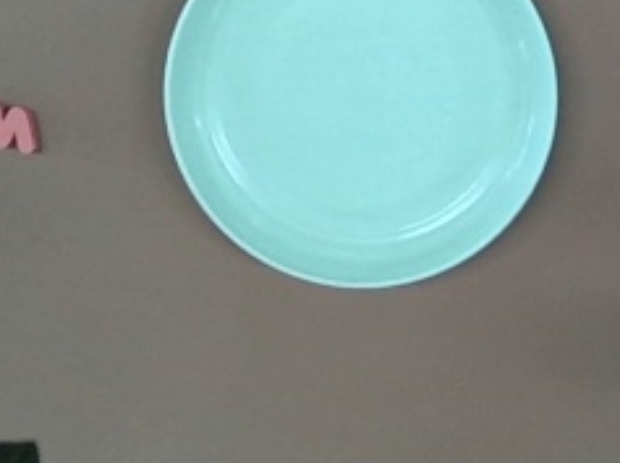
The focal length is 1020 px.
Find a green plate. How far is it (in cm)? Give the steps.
Location: (359, 95)
Opposite edges: (163, 95), (558, 95)
Size in the image = 558 - 163 = 395 px
Real size ≈ 20.1 cm
Distance = focal length · real size / size in the image = 1020 · 20.1 / 395 = 51.9 cm
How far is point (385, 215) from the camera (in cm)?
54.4
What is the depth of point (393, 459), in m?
0.58
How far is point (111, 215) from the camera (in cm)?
55.3
